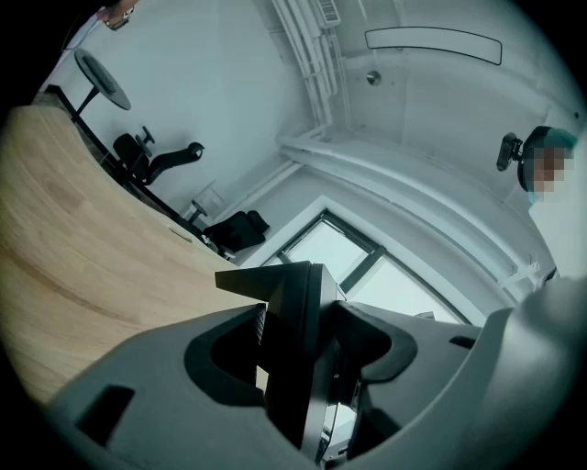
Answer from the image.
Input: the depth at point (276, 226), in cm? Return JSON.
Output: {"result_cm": 167.6}
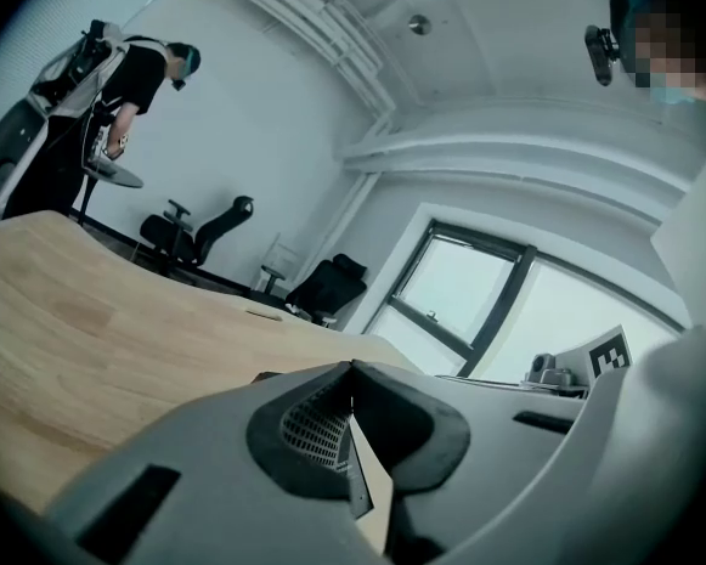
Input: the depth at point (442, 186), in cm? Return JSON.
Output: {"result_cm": 139.9}
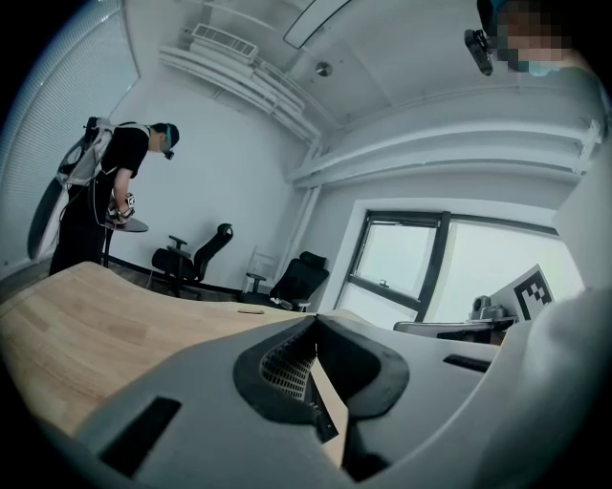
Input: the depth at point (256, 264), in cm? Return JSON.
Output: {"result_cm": 205.1}
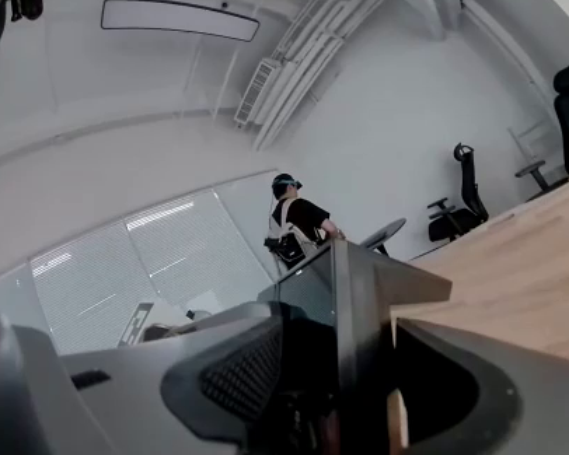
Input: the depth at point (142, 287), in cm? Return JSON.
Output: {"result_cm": 185.7}
